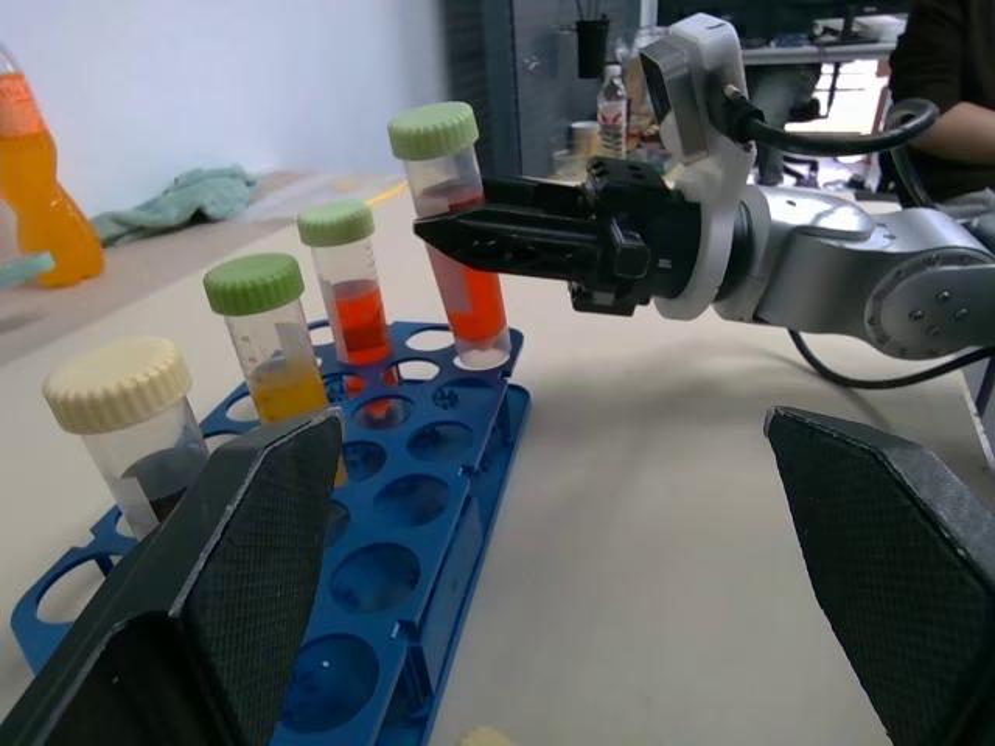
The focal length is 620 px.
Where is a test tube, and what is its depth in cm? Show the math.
Position in the image: (118, 395)
Endpoints: (93, 457), (185, 394)
Apparent span = sqrt((185 - 93)**2 + (457 - 394)**2) = 112 px
True span ~ 3.1 cm
Distance from the camera = focal length * true span / apparent span = 620 * 3.1 / 112 = 17.2 cm
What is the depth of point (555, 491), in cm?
28.0
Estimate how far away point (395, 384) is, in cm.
30.8
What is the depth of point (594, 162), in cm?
28.1
